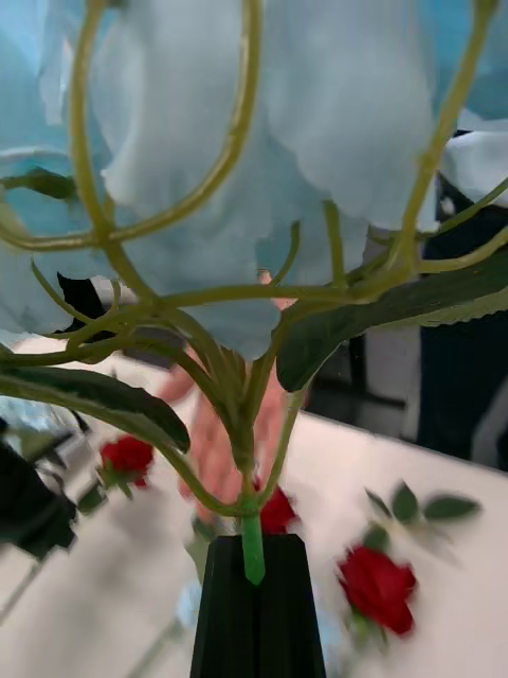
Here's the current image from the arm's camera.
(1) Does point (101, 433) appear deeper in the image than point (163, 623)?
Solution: Yes.
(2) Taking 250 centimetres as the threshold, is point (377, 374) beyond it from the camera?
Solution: No.
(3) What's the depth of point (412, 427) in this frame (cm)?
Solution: 142.6
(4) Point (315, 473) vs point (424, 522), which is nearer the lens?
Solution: point (424, 522)
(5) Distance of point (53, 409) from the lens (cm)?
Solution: 72.7
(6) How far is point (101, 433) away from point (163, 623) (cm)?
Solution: 34.8
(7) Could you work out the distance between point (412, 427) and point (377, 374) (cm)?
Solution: 30.9
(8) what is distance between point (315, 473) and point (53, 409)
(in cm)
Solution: 46.4
